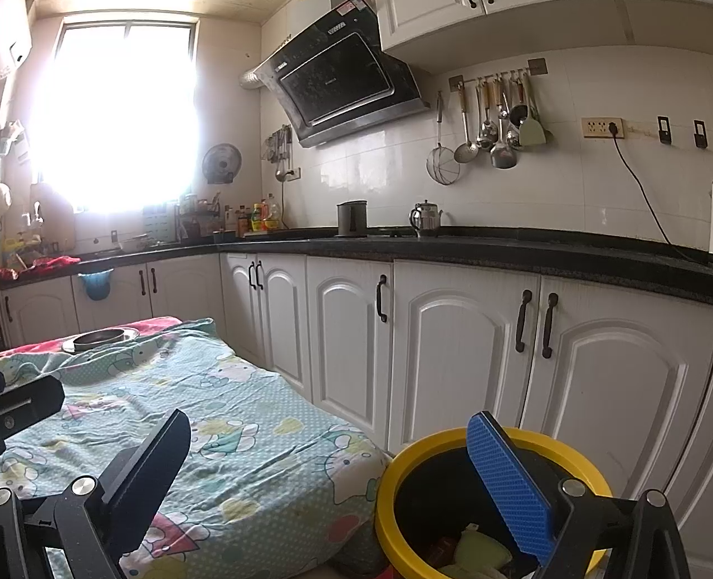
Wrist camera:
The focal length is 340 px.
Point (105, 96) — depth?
Somewhere near 1619 millimeters.
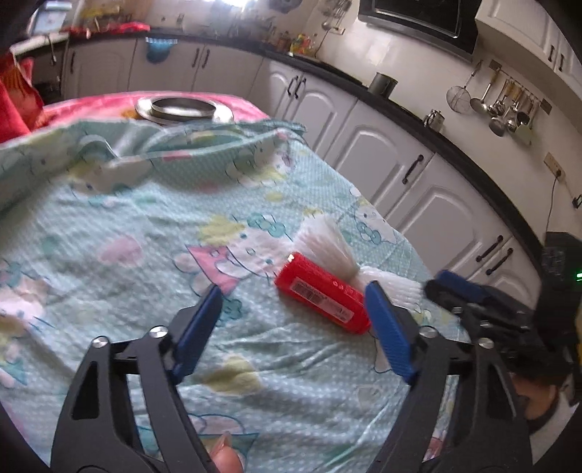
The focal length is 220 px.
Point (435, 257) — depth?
Somewhere near 684 millimeters.
